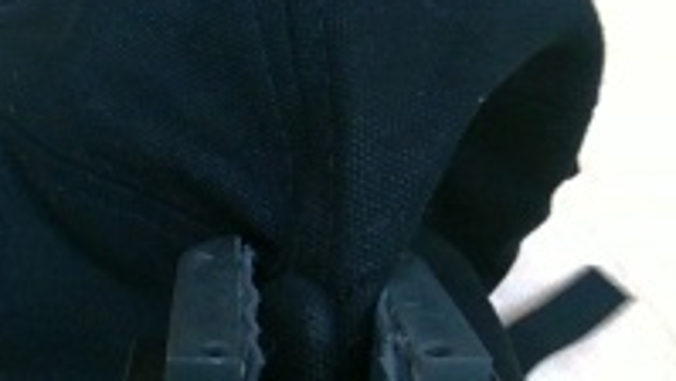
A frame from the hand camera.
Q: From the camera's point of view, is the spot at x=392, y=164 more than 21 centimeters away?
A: No
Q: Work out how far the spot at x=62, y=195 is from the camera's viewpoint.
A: 12.6 centimeters from the camera.
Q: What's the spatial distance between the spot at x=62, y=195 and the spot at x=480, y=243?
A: Roughly 9.5 centimeters in a straight line.
